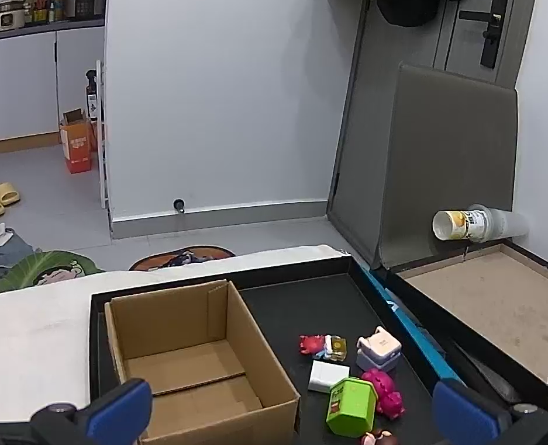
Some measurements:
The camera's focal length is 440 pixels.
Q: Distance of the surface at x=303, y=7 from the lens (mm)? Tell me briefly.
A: The estimated depth of the surface at x=303, y=7 from the camera is 1473 mm.
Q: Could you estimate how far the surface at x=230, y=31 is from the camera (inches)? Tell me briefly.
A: Looking through the camera, the surface at x=230, y=31 is about 56.7 in away.
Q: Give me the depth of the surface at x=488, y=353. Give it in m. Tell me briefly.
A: In camera coordinates, the surface at x=488, y=353 has a depth of 0.572 m.
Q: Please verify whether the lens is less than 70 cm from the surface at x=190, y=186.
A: No.
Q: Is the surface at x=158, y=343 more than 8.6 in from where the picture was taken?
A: Yes.
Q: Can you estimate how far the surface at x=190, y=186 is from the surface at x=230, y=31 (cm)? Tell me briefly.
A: The surface at x=230, y=31 and the surface at x=190, y=186 are 61.5 cm apart.
